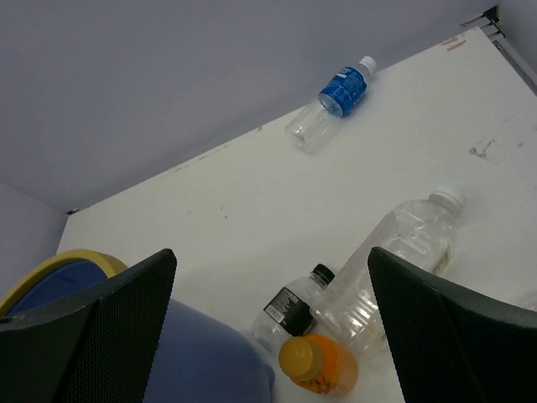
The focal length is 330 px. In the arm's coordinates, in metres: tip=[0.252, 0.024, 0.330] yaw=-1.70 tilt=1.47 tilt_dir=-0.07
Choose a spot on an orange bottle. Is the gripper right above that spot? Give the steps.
Orange bottle: at (323, 365)
Where the gripper would land: (408, 354)
Gap right in the image ~ -0.072 m
Gap up in the image ~ -0.017 m
Image right, in the arm's axes = (cos(yaw), sin(yaw)) = (cos(-1.70), sin(-1.70)) = (-0.129, -0.992)
Image up, in the arm's axes = (-sin(yaw), cos(yaw)) = (0.992, -0.129)
Move = gap right * image right + gap up * image up = -0.072 * (-0.129, -0.992) + (-0.017) * (0.992, -0.129) = (-0.008, 0.074) m
Target = tip + move = (0.252, 0.024) + (-0.008, 0.074) = (0.244, 0.098) m
Distance to move = sqrt((-0.008)**2 + 0.074**2) = 0.074 m
Lined up (within 0.02 m)? 0.074 >= 0.02, so no
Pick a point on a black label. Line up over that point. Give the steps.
Black label: at (293, 315)
Where the gripper would land: (408, 354)
Gap right in the image ~ -0.122 m
Gap up in the image ~ 0.049 m
Image right, in the arm's axes = (cos(yaw), sin(yaw)) = (cos(-1.70), sin(-1.70)) = (-0.129, -0.992)
Image up, in the arm's axes = (-sin(yaw), cos(yaw)) = (0.992, -0.129)
Move = gap right * image right + gap up * image up = -0.122 * (-0.129, -0.992) + 0.049 * (0.992, -0.129) = (0.064, 0.115) m
Target = tip + move = (0.252, 0.024) + (0.064, 0.115) = (0.316, 0.139) m
Distance to move = sqrt(0.064**2 + 0.115**2) = 0.132 m
Already lined up (within 0.02 m)? 0.132 >= 0.02, so no
